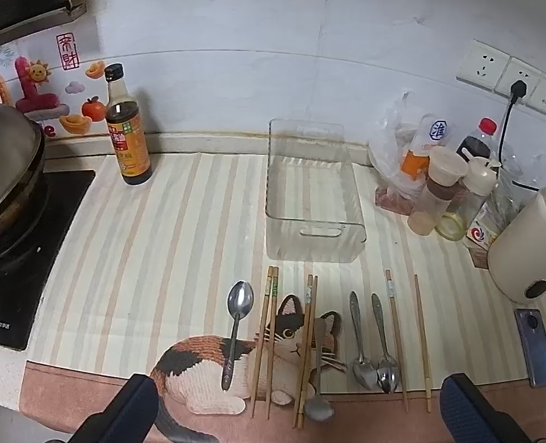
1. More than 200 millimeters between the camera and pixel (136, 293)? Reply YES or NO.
YES
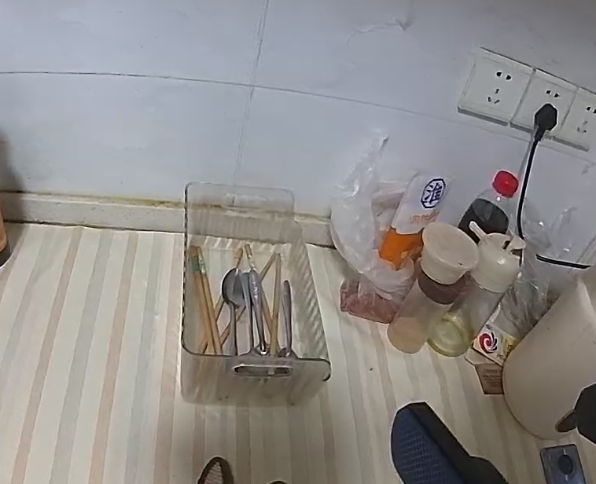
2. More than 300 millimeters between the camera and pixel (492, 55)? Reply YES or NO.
YES
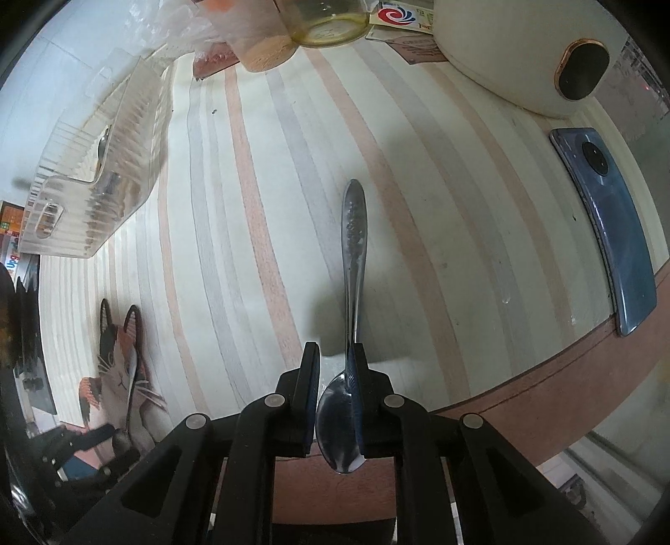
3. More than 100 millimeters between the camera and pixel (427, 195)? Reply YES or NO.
YES
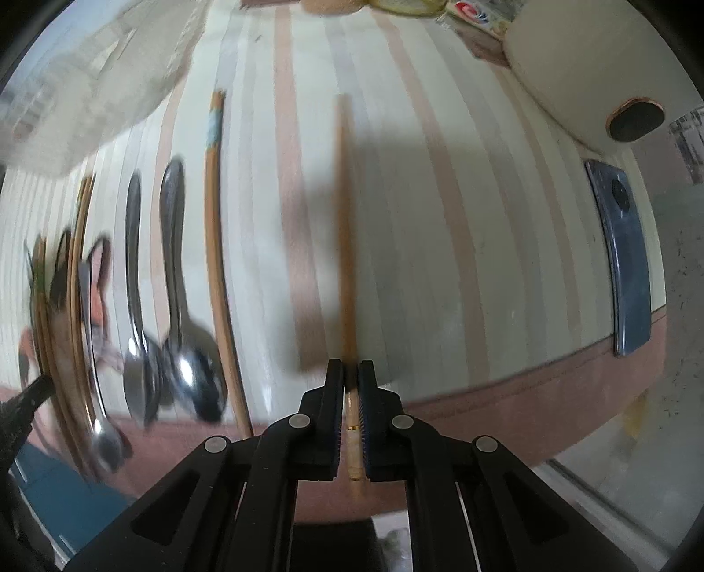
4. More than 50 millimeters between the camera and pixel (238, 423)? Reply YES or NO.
YES
